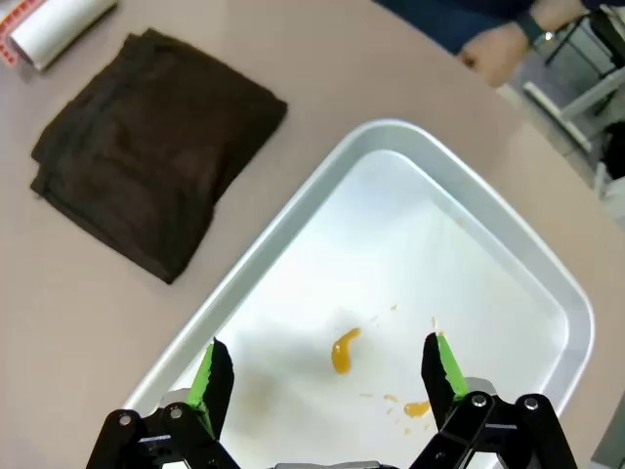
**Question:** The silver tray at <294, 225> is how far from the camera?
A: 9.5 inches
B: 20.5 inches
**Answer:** A: 9.5 inches

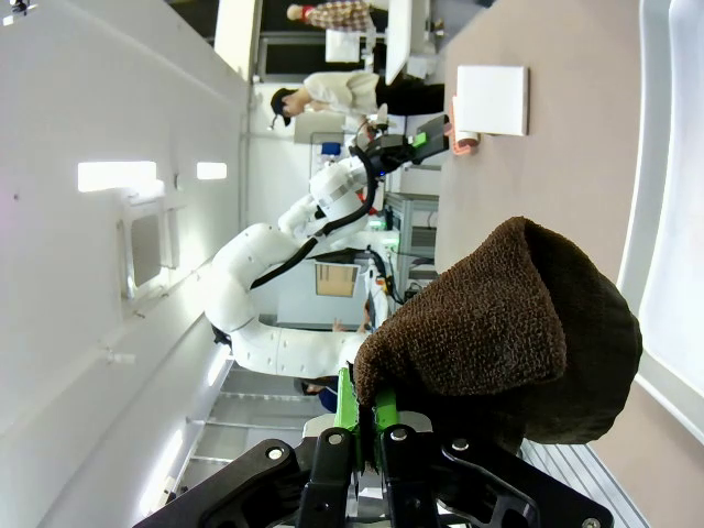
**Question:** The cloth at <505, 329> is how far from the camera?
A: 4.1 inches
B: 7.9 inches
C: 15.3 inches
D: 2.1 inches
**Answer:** A: 4.1 inches

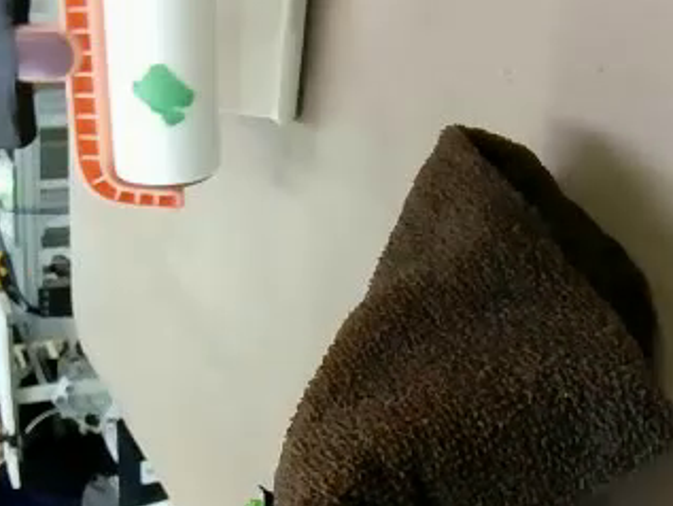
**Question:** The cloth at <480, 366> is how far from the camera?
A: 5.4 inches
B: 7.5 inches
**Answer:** A: 5.4 inches

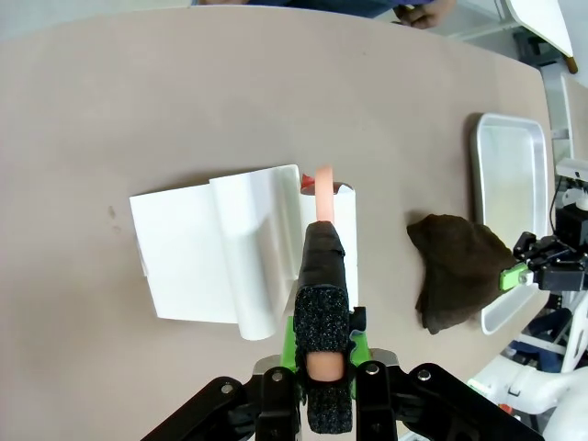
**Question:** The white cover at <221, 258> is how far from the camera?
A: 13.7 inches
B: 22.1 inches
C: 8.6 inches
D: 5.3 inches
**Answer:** C: 8.6 inches

